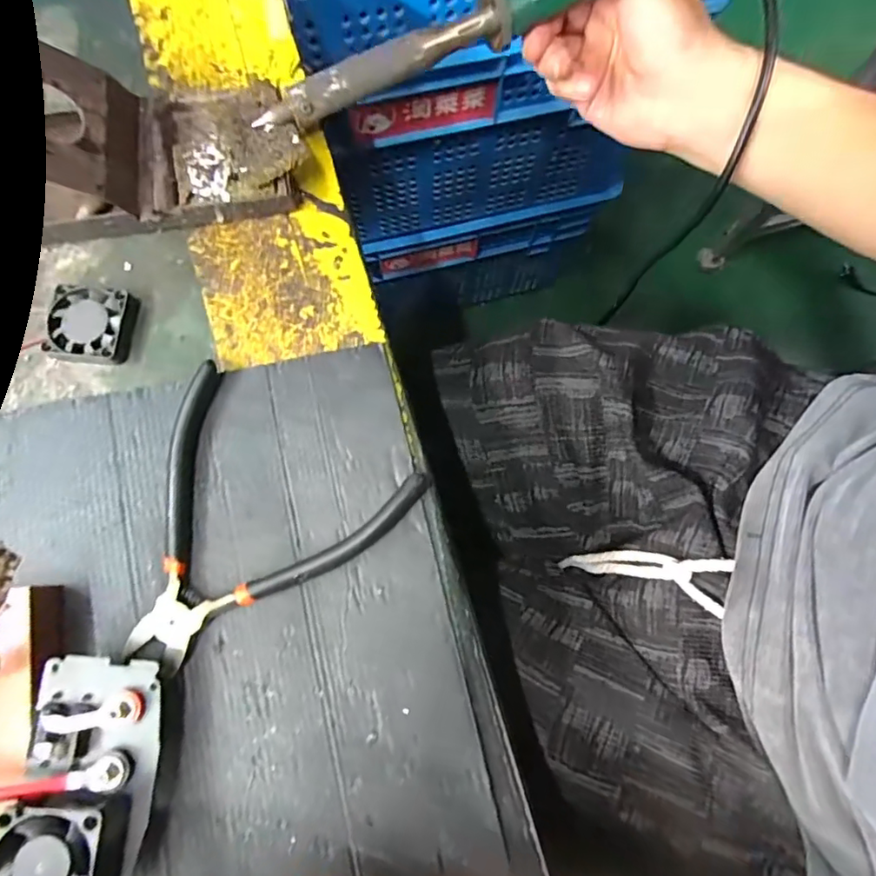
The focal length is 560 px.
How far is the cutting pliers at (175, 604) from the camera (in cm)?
27.6
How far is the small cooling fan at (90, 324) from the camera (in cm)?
30.2
